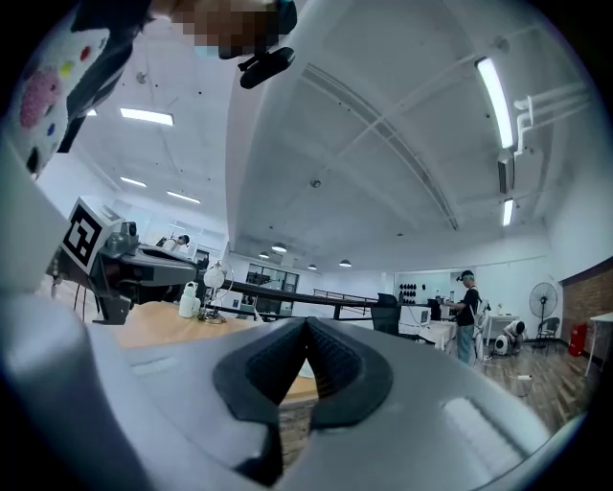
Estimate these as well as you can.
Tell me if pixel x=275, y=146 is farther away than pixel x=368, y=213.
no

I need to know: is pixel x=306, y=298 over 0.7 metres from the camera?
yes

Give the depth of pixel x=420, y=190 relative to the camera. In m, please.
I'd say 2.79 metres.

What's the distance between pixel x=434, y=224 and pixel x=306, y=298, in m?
That's roughly 5.14 metres.

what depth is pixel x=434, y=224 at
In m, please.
Somewhere near 3.90 metres.

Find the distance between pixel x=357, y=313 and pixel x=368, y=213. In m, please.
~4.70 metres

